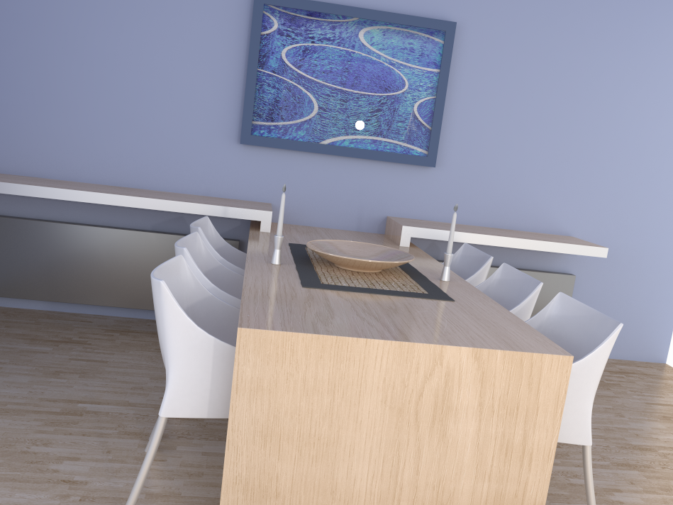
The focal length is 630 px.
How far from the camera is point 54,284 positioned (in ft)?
12.8

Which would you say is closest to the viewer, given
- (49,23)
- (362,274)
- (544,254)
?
(362,274)

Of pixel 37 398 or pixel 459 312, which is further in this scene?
pixel 37 398

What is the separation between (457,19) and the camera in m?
3.97

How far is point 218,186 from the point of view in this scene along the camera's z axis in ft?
13.1

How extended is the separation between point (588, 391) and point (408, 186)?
88.2 inches

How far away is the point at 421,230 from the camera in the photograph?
3.71 meters

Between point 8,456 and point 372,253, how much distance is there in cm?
172

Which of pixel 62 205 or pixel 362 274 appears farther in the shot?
pixel 62 205

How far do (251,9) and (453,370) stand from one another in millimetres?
2813

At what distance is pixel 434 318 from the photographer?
6.98 ft

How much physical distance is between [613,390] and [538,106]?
1.85 metres

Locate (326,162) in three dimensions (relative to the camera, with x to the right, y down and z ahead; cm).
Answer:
(-6, -58, 404)

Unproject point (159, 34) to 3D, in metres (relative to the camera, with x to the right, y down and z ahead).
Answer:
(-1.07, -1.32, 3.78)

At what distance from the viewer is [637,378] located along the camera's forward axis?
13.6ft

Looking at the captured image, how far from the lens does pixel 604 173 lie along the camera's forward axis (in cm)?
427

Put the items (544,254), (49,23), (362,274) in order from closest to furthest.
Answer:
1. (362,274)
2. (49,23)
3. (544,254)

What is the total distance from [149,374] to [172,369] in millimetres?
1363

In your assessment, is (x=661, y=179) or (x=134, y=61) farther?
(x=661, y=179)

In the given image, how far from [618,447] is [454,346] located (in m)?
1.70

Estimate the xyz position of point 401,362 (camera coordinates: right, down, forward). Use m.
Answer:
(0.19, 0.32, 1.83)

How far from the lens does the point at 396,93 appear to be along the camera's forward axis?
3941 millimetres

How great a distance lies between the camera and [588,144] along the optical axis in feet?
13.8
